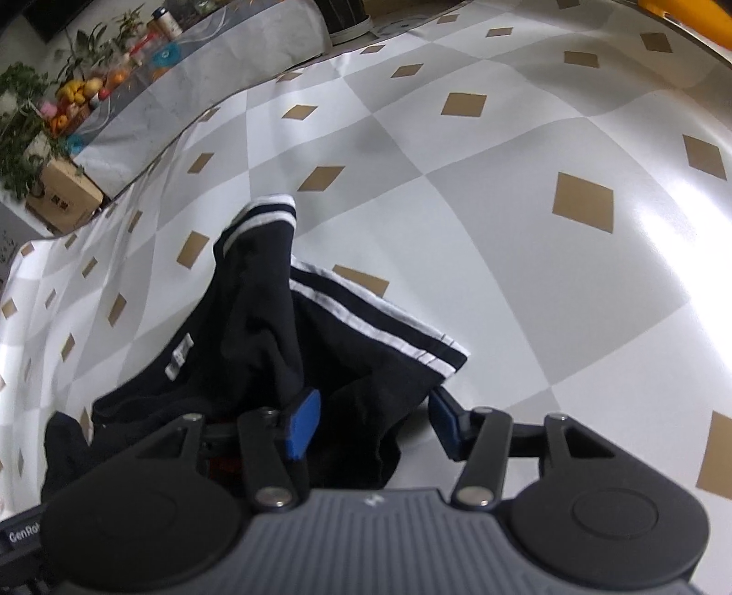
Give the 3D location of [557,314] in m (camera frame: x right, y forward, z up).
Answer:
(0.099, 0.166, 0.001)

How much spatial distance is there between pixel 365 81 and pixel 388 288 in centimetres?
41.7

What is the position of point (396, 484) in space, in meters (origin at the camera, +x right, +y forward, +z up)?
(0.010, 0.147, -0.080)

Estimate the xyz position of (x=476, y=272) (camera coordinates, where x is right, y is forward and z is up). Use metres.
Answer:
(0.059, 0.192, 0.025)

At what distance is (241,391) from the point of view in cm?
15.0

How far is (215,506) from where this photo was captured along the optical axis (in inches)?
1.97

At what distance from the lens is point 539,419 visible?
148mm

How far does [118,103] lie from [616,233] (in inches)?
64.53

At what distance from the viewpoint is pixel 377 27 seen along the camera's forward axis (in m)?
1.093

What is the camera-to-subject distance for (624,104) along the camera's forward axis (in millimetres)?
218

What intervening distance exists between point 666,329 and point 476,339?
4.56 inches

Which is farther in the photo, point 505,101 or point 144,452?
point 505,101

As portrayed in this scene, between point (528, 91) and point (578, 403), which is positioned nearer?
point (578, 403)

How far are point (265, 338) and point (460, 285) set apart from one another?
0.111m

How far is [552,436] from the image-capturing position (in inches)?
3.09

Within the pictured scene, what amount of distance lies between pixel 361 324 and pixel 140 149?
1572mm

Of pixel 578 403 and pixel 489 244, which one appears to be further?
pixel 489 244

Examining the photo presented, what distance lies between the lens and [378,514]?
0.172 feet

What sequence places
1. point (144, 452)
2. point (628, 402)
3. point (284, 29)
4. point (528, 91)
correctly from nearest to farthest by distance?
point (144, 452) → point (628, 402) → point (528, 91) → point (284, 29)

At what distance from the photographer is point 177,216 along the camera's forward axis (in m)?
0.402

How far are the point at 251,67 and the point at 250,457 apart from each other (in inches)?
59.02

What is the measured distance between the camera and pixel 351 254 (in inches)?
8.94

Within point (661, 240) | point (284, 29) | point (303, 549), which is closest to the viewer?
point (303, 549)
